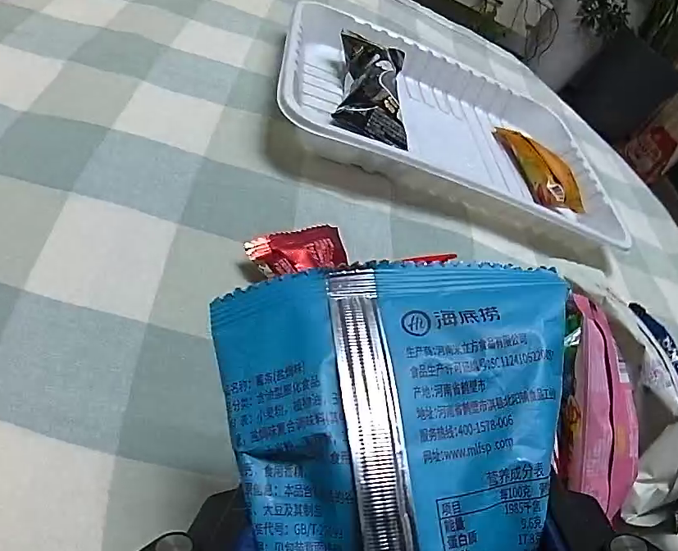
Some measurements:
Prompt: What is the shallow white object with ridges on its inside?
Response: A tray

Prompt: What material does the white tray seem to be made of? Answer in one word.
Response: Plastic

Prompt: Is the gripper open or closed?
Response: Open, around a blue packet

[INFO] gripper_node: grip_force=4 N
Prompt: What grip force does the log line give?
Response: 4 N

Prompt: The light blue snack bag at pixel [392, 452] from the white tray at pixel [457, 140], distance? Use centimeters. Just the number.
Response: 33.3

